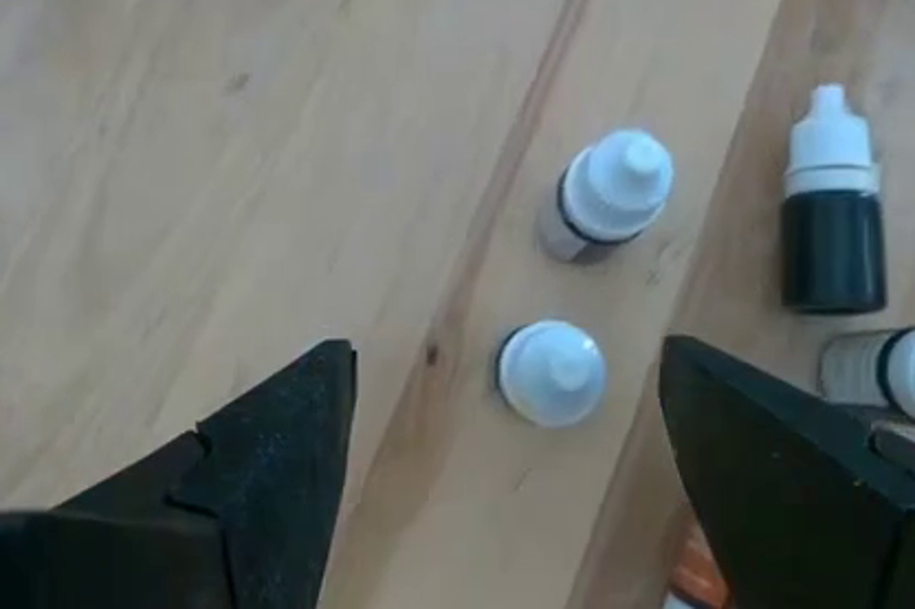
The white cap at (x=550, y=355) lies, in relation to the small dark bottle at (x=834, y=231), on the left side of it in the image.
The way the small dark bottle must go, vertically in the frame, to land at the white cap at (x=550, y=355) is down.
